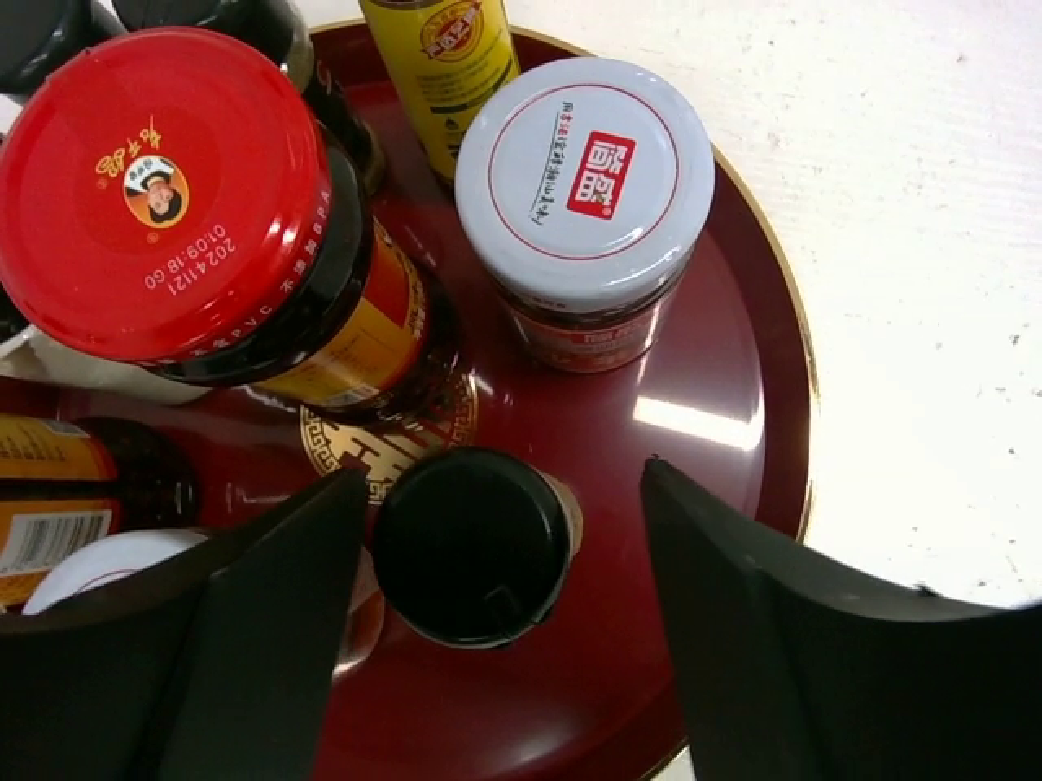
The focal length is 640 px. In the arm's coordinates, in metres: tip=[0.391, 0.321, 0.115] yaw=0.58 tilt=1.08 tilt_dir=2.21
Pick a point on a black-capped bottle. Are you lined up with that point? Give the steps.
Black-capped bottle: pixel (469, 545)
Spot straight below the gripper: (502, 479)
Error right in the picture ≈ -0.003 m
Error up in the picture ≈ -0.014 m
Picture right, in the arm's axes = (cos(yaw), sin(yaw)) = (cos(0.58), sin(0.58)) = (0.836, 0.548)
Picture up, in the arm's axes = (-sin(yaw), cos(yaw)) = (-0.548, 0.836)
Move = error right * picture right + error up * picture up = -0.003 * (0.836, 0.548) + (-0.014) * (-0.548, 0.836) = (0.005, -0.013) m
New position = tip + move = (0.391, 0.321) + (0.005, -0.013) = (0.396, 0.308) m
Distance to move = sqrt(0.005^2 + (-0.013)^2) = 0.014 m
Lined up (within 0.02 m)? 0.014 < 0.02, so yes
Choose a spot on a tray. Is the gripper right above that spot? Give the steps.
Tray: pixel (717, 423)
Spot straight below the gripper: (502, 479)
Error right in the picture ≈ 0.064 m
Error up in the picture ≈ 0.025 m
Picture right, in the arm's axes = (cos(yaw), sin(yaw)) = (cos(0.58), sin(0.58)) = (0.836, 0.548)
Picture up, in the arm's axes = (-sin(yaw), cos(yaw)) = (-0.548, 0.836)
Move = error right * picture right + error up * picture up = 0.064 * (0.836, 0.548) + 0.025 * (-0.548, 0.836) = (0.040, 0.056) m
New position = tip + move = (0.391, 0.321) + (0.040, 0.056) = (0.431, 0.377) m
Distance to move = sqrt(0.040^2 + 0.056^2) = 0.069 m
Lined up (within 0.02 m)? 0.069 >= 0.02, so no
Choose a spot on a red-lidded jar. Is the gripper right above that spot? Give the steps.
Red-lidded jar: pixel (165, 186)
Spot straight below the gripper: (502, 479)
Error right in the picture ≈ -0.054 m
Error up in the picture ≈ 0.051 m
Picture right, in the arm's axes = (cos(yaw), sin(yaw)) = (cos(0.58), sin(0.58)) = (0.836, 0.548)
Picture up, in the arm's axes = (-sin(yaw), cos(yaw)) = (-0.548, 0.836)
Move = error right * picture right + error up * picture up = -0.054 * (0.836, 0.548) + 0.051 * (-0.548, 0.836) = (-0.073, 0.013) m
New position = tip + move = (0.391, 0.321) + (-0.073, 0.013) = (0.318, 0.334) m
Distance to move = sqrt((-0.073)^2 + 0.013^2) = 0.074 m
Lined up (within 0.02 m)? 0.074 >= 0.02, so no
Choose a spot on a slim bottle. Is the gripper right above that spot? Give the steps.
Slim bottle: pixel (442, 49)
Spot straight below the gripper: (502, 479)
Error right in the picture ≈ -0.015 m
Error up in the picture ≈ 0.115 m
Picture right, in the arm's axes = (cos(yaw), sin(yaw)) = (cos(0.58), sin(0.58)) = (0.836, 0.548)
Picture up, in the arm's axes = (-sin(yaw), cos(yaw)) = (-0.548, 0.836)
Move = error right * picture right + error up * picture up = -0.015 * (0.836, 0.548) + 0.115 * (-0.548, 0.836) = (-0.076, 0.088) m
New position = tip + move = (0.391, 0.321) + (-0.076, 0.088) = (0.315, 0.409) m
Distance to move = sqrt((-0.076)^2 + 0.088^2) = 0.116 m
Lined up (within 0.02 m)? 0.116 >= 0.02, so no
